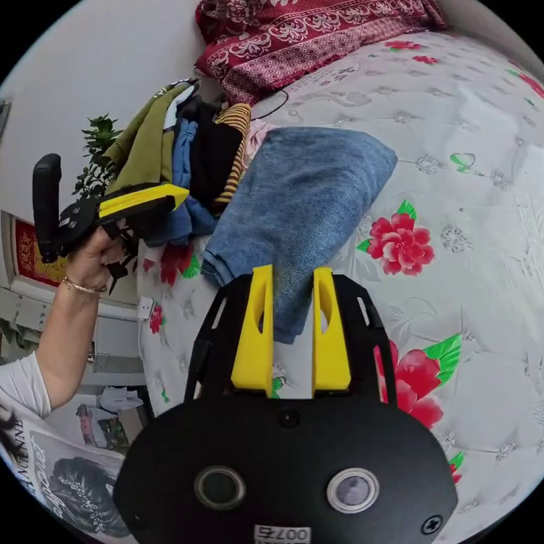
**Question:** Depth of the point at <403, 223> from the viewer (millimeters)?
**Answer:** 177mm

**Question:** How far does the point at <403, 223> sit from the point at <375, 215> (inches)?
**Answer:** 1.4in

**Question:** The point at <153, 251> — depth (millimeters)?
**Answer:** 459mm

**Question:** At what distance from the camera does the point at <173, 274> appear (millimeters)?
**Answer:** 424mm

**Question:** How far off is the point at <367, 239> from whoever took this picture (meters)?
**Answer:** 0.198m

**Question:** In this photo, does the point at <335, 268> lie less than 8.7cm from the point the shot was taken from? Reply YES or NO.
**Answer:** NO

